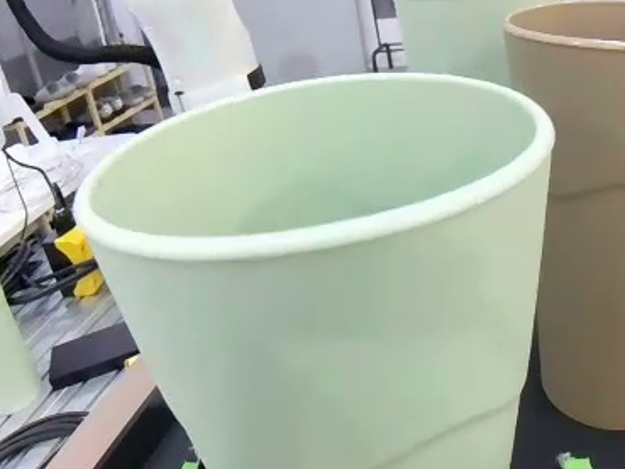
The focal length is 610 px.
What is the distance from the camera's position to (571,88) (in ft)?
0.53

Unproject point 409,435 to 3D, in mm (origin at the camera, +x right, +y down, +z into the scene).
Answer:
(15, 33, 95)

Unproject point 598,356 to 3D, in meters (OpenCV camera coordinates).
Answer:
(0.106, 0.044, 0.208)

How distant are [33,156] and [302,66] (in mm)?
3368

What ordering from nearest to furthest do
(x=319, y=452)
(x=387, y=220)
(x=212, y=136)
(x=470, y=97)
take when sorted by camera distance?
(x=387, y=220)
(x=319, y=452)
(x=470, y=97)
(x=212, y=136)

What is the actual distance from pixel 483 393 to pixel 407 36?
236 millimetres

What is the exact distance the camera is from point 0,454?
0.49 metres

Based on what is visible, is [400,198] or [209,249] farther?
[400,198]

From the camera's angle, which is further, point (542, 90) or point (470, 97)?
point (542, 90)

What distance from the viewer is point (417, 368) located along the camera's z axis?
0.290ft

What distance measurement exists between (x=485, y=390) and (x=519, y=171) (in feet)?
0.13

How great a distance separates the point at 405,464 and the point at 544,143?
0.190 feet

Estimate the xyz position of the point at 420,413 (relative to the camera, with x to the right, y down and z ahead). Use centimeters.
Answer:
(1.7, 2.8, 9.4)

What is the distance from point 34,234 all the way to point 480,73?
0.78 metres

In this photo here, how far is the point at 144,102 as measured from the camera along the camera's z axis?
11.181ft

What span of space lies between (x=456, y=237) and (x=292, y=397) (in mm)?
34

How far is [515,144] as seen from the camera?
0.11 metres

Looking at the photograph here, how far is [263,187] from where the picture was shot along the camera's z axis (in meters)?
0.15

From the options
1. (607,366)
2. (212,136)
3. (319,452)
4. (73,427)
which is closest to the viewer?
(319,452)

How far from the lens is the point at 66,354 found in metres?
0.60

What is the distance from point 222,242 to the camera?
0.07 meters

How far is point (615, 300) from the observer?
19.1 centimetres

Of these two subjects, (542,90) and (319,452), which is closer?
(319,452)
